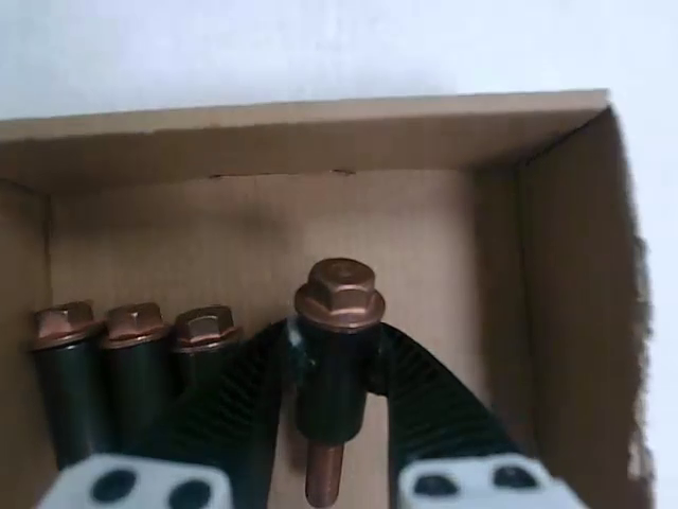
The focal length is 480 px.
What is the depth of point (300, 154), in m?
0.131
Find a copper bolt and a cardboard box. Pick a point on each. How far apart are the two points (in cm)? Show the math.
Copper bolt: pixel (323, 460), depth ≈ 13.5 cm
Cardboard box: pixel (493, 225), depth ≈ 15.4 cm
Offset in the image plane ≈ 8.6 cm
Depth offset = 15.4 - 13.5 = 1.9 cm
Straight-line distance = √(offset in the image plane² + depth offset²) = √(8.6² + 1.9²) = 8.8 cm
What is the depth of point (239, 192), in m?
0.152
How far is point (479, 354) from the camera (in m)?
0.153
